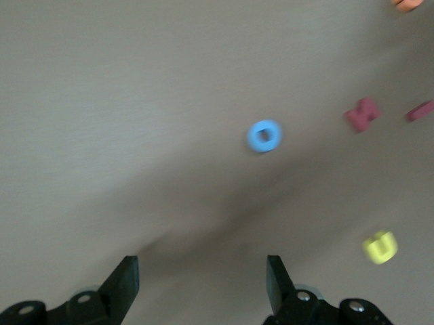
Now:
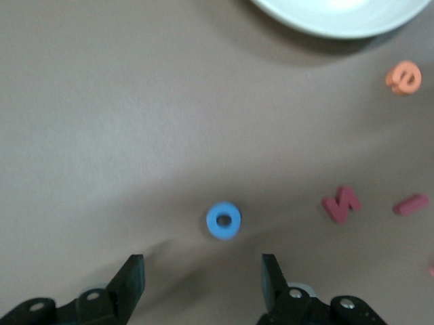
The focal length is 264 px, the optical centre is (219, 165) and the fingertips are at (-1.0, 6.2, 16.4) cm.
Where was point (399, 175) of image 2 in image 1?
[410, 85]
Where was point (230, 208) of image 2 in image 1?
[270, 123]
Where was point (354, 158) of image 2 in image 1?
[369, 73]
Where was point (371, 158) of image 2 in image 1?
[385, 72]
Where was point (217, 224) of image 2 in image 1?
[259, 138]
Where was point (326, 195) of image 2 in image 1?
[348, 108]
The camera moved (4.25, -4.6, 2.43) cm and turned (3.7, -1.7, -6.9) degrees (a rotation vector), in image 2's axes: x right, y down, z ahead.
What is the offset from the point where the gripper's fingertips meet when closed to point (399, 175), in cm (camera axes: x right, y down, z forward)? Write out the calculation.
Same point in image 1: (410, 85)
Lens distortion: small
With the camera's turn undone = (410, 85) rotated by (-3.7, 1.7, 6.9) degrees = (427, 126)
Parallax in y = 126 - 175 = -49 px
Pixels from centre = 126 - 165 = -39 px
Depth = (focal length * move down - pixels from centre * move ahead) / parallax = (264 * (-4.6) - (-39) * 2.43) / (-49) = (-1214.4 - (-94.77)) / (-49) = -1119.63 / (-49) = 22.8 cm
Right of the camera ≈ 15.8 cm
Down from the camera ≈ 0.8 cm
From the fingertips = (right, down, depth) - fingertips = (15.8, 0.8, 22.8) - (-1.0, 6.2, 16.4) = (16.8, -5.4, 6.4) cm
Is that point where the fingertips would close? no
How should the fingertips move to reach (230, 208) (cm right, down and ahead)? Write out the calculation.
Same point in image 1: (270, 123)
Lens distortion: small
With the camera's turn undone = (270, 123) rotated by (-3.7, 1.7, 6.9) degrees = (281, 147)
Parallax in y = 147 - 208 = -61 px
Pixels from centre = 147 - 165 = -18 px
Depth = (focal length * move down - pixels from centre * move ahead) / parallax = (264 * (-4.6) - (-18) * 2.43) / (-61) = (-1214.4 - (-43.74)) / (-61) = -1170.66 / (-61) = 19.2 cm
Right of the camera = (x - centre x) * depth / focal length = (230 - 219) * 19.2 / 264 = 0.8 cm
Down from the camera = (y - centre y) * depth / focal length = (208 - 165) * 19.2 / 264 = 3.1 cm
From the fingertips = (right, down, depth) - fingertips = (0.8, 3.1, 19.2) - (-1.0, 6.2, 16.4) = (1.8, -3.1, 2.8) cm
Is that point where the fingertips would close? no
